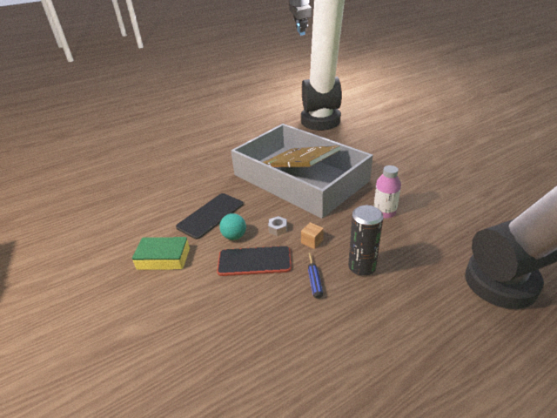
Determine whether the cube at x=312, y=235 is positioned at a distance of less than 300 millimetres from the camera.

no

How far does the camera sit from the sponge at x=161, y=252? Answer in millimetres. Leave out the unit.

756

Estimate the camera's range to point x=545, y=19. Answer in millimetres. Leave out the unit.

2193

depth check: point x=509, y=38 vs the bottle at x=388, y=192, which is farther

point x=509, y=38

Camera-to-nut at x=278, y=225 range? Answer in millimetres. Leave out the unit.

854

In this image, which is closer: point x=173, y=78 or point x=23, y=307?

point x=23, y=307

